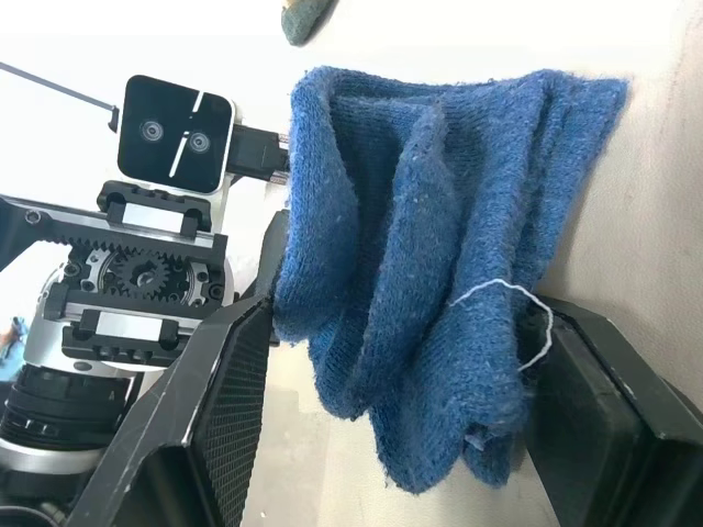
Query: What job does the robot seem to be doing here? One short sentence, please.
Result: It seems to be gripping or handling a piece of soft blue fabric.
Query: In three-dimensional space, how far apart are the spot at (643, 32) and the point near (441, 264)?
Result: 0.065 m
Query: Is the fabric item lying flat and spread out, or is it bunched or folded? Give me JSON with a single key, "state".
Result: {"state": "bunched or folded"}
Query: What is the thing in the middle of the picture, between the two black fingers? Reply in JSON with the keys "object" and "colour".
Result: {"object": "knitted fabric item", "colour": "blue"}
Query: Looking at this photo, what's the depth of the spot at (415, 243)?
Result: 0.082 m
